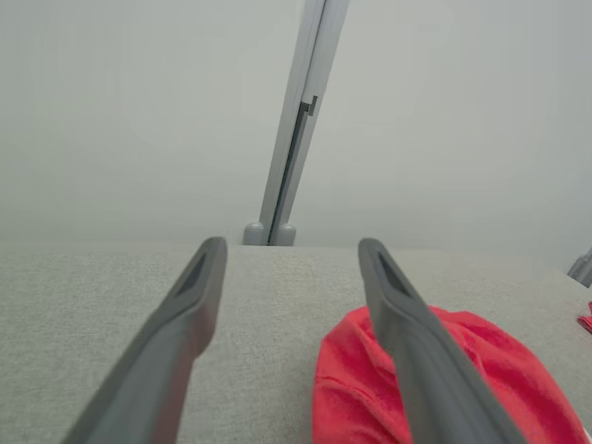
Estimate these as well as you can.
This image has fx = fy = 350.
point (276, 1) to the garment at (361, 405) straight line: 54.9 cm
depth reading for point (236, 338): 27.1 cm
point (576, 435) / point (405, 90) distance: 59.6 cm
